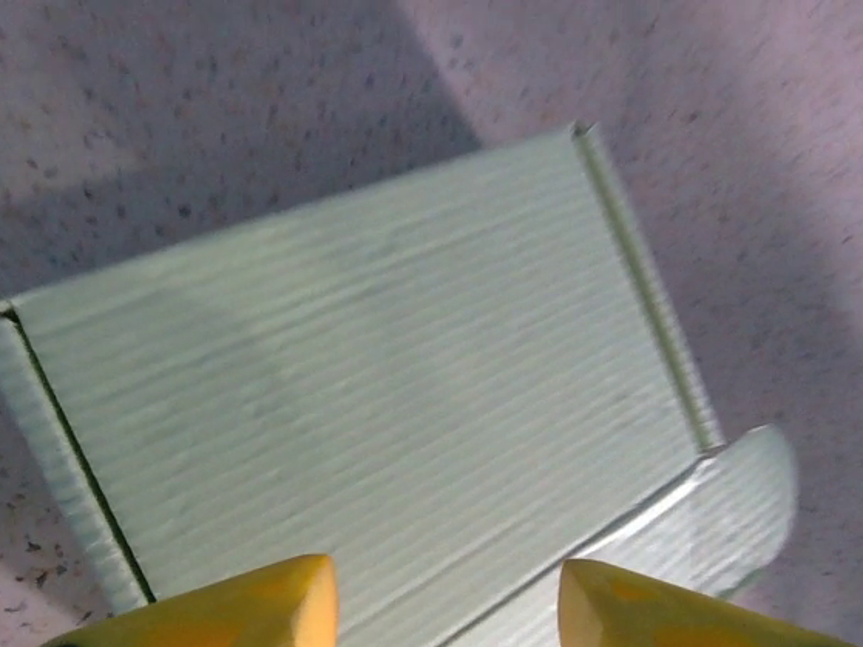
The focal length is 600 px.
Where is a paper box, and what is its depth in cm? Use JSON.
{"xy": [346, 386], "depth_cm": 13.1}
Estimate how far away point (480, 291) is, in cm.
14.7
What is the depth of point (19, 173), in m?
0.146
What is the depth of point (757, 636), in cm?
6.5
